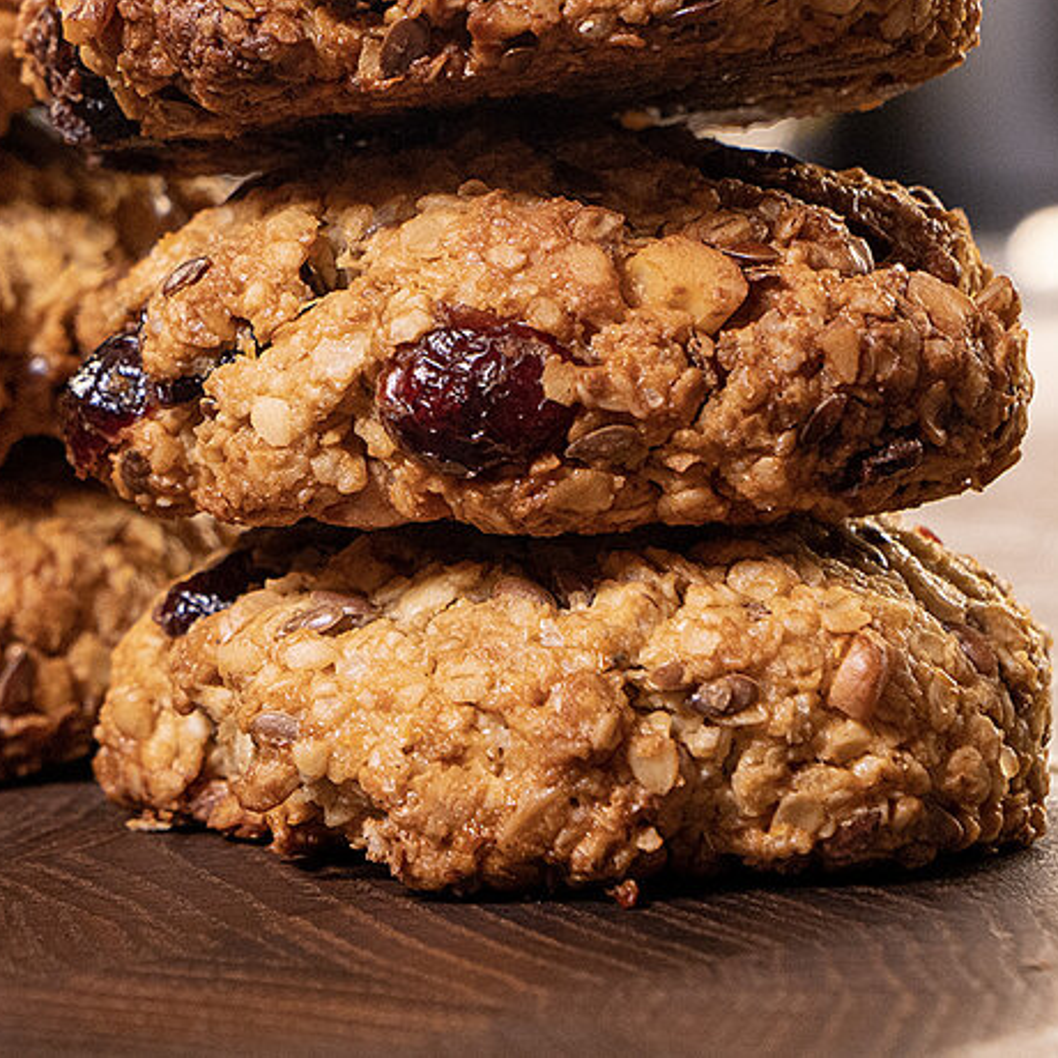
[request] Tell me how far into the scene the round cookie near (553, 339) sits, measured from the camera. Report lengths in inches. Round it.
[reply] Around 12 inches.
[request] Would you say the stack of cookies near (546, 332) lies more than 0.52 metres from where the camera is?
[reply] no
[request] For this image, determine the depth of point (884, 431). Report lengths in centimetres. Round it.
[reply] Maybe 30 centimetres.
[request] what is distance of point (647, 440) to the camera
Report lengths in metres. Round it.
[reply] It's roughly 0.30 metres from the lens.
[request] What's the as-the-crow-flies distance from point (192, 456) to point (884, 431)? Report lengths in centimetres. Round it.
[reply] My estimate is 5 centimetres.
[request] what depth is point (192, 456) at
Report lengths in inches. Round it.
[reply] It's roughly 13 inches from the lens.
